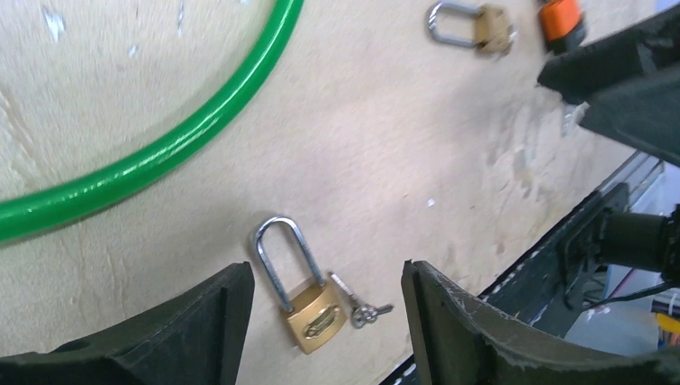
1. Tell me the distance between the camera and the point at (558,172).
38.6 cm
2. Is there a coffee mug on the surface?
No, there isn't.
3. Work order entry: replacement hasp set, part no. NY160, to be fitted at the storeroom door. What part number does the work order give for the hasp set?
NY160
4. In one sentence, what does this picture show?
A close-up from a gripper with dark fingers shows brass padlocks, a wing-headed metal fastener and a curved green tube on a pale, worn surface.
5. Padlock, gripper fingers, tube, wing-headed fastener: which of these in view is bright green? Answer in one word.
Tube
6. Depth-wise, the small padlock @ (310,313) or the orange-bodied lock @ (557,11): which comes first?
The small padlock
